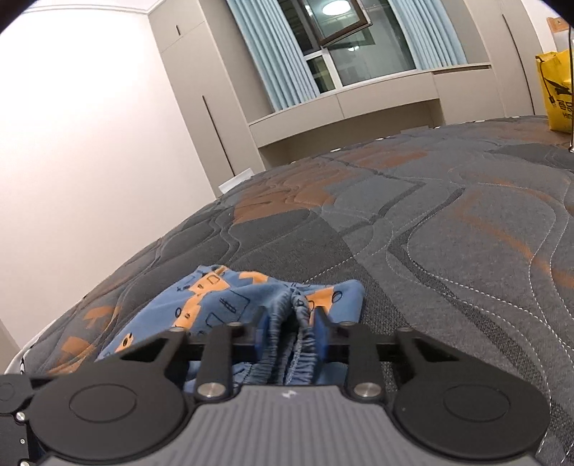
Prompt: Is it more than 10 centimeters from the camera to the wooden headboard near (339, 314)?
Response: Not in frame

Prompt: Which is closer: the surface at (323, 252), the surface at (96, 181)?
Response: surface at (323, 252)

